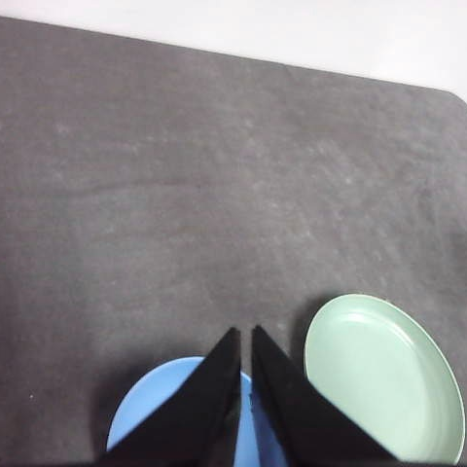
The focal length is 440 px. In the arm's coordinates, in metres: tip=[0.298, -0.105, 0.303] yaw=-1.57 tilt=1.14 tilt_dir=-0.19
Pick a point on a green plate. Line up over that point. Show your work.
Green plate: pixel (372, 360)
Going straight down, the gripper lands: below the image
Offset right in the image: about 0.259 m
Offset up in the image: about 0.169 m
Image right, in the arm's axes = (cos(yaw), sin(yaw)) = (cos(-1.57), sin(-1.57)) = (0.001, -1.000)
Image up, in the arm's axes = (-sin(yaw), cos(yaw)) = (1.000, 0.001)
Move = offset right * image right + offset up * image up = 0.259 * (0.001, -1.000) + 0.169 * (1.000, 0.001) = (0.169, -0.259) m
New position = tip + move = (0.298, -0.105) + (0.169, -0.259) = (0.467, -0.364) m
Length of the move = sqrt(0.169^2 + (-0.259)^2) = 0.309 m
Lined up before the move (within 0.02 m)? 0.309 >= 0.02, so no
